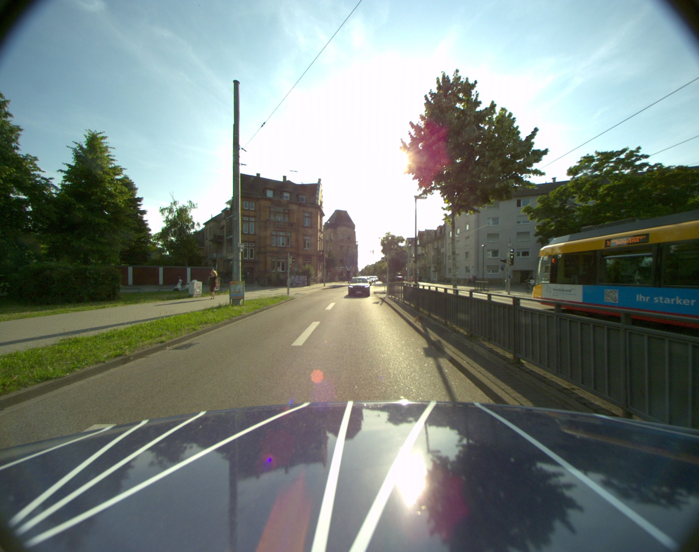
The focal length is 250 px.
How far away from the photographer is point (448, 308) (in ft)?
19.9

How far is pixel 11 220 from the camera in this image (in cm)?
1419

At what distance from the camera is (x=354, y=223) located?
75450 mm

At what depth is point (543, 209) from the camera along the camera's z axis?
22944 millimetres

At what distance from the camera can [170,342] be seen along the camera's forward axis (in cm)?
621

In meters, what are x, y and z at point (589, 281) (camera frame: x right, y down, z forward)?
(9.02, 0.11, 9.30)

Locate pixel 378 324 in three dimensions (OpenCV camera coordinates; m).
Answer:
(0.94, 1.56, 8.44)

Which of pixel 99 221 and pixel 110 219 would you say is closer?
pixel 99 221

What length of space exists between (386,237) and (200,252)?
4374 cm

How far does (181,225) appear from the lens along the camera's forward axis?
44545 mm

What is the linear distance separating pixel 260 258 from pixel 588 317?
34.7 meters

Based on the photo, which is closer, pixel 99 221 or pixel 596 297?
pixel 596 297

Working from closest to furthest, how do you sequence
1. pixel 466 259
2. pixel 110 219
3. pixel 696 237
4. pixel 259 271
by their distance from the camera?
1. pixel 696 237
2. pixel 110 219
3. pixel 259 271
4. pixel 466 259

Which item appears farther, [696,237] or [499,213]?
[499,213]

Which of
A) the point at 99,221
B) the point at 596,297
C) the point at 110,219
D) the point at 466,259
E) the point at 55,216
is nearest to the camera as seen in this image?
the point at 596,297

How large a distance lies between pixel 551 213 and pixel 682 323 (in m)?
20.4

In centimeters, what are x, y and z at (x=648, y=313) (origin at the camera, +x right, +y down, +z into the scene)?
(857, 99, 705)

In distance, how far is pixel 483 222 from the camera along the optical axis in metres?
44.6

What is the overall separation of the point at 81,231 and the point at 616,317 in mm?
29117

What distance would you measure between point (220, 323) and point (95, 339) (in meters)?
3.10

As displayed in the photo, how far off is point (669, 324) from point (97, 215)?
29680mm

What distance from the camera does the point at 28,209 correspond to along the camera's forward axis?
14.7 m

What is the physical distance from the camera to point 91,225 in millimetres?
17360
